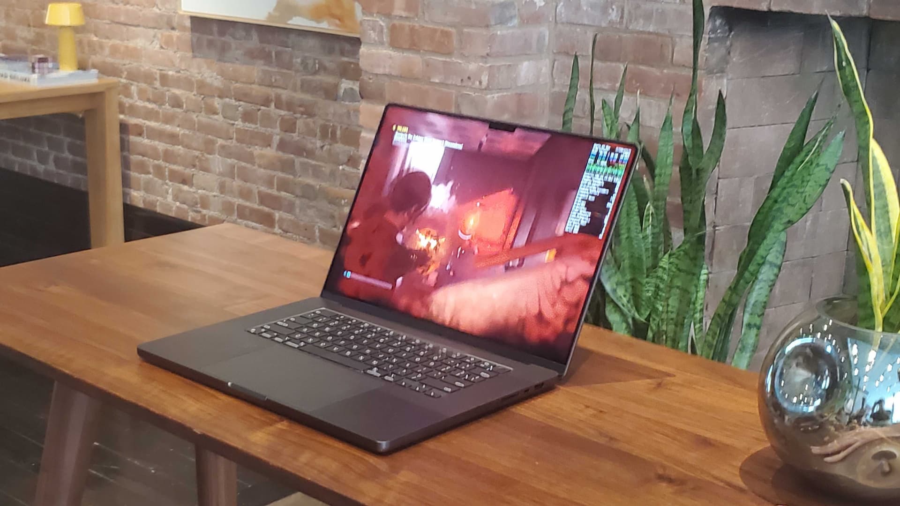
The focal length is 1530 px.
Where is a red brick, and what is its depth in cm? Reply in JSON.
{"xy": [505, 105], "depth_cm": 285.0}
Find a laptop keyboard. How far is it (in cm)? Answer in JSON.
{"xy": [380, 352], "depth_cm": 150.2}
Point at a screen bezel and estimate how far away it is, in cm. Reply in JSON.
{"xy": [464, 335], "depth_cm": 154.7}
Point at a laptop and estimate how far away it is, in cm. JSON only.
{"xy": [429, 285], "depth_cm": 158.7}
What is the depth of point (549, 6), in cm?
288.4
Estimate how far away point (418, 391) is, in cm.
141.6
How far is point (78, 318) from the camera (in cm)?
159.6
